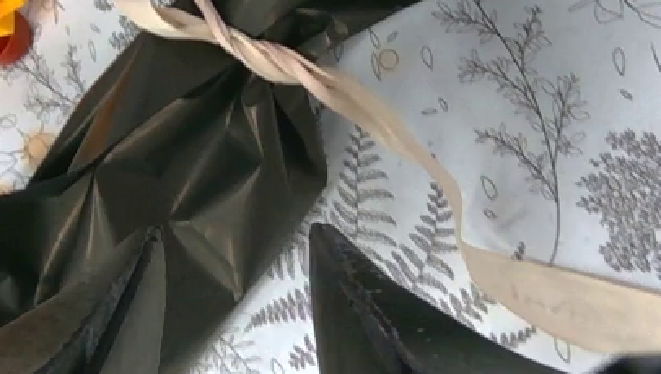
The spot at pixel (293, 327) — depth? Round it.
28 centimetres
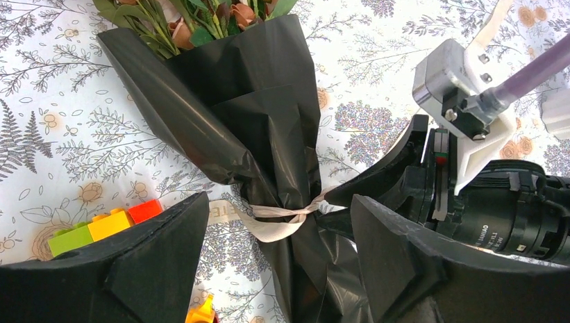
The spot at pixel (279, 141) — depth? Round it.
26 centimetres
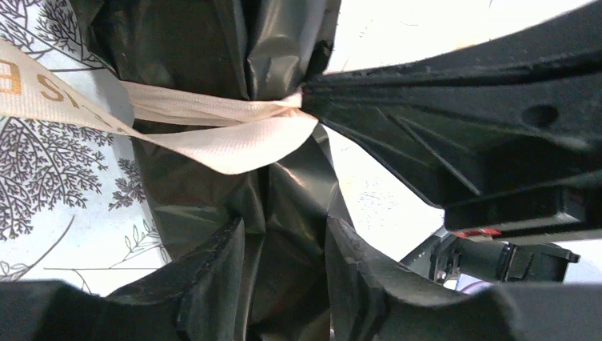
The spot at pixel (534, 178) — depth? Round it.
11 centimetres
